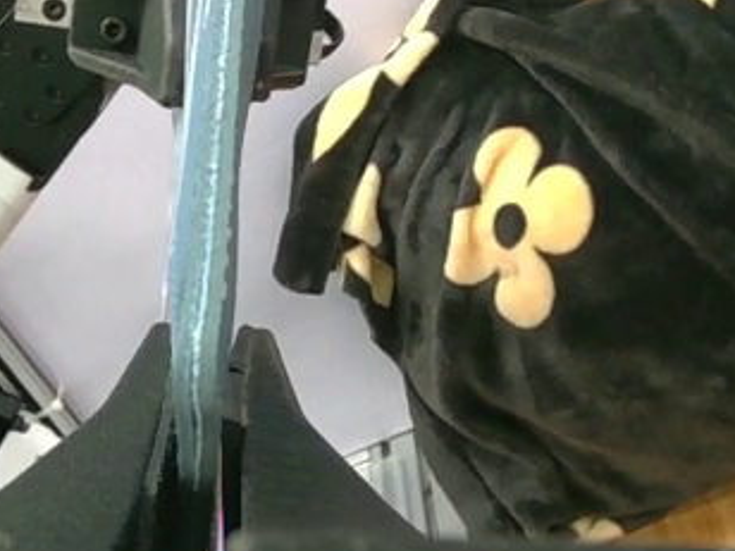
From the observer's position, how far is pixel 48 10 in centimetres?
29.0

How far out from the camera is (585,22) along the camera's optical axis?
604mm

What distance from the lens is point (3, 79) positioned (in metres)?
0.36

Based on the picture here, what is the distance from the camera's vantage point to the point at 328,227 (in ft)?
2.19

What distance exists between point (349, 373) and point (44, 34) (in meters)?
0.52

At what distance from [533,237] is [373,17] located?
206 mm

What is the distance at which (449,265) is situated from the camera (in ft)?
2.03

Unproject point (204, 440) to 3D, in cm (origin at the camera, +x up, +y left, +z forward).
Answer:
(-1.6, 1.6, 10.0)

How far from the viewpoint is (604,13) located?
603 mm

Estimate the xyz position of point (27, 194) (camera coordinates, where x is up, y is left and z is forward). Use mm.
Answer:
(32, 136, 395)

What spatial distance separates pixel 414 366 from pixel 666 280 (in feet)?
0.59

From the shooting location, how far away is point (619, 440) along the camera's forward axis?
61.6 cm

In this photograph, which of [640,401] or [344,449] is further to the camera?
[344,449]

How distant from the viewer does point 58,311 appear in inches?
30.85

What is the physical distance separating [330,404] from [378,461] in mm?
60

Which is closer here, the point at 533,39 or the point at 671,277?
the point at 671,277

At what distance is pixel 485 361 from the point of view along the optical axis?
2.051ft

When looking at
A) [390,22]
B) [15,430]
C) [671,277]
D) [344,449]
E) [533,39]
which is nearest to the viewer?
[15,430]

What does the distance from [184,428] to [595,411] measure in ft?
1.74

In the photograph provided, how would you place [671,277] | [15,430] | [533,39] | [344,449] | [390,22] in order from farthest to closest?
[344,449], [390,22], [533,39], [671,277], [15,430]

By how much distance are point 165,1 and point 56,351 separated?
0.63 metres

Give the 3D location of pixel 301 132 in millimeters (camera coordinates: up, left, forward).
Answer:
(94, 45, 670)
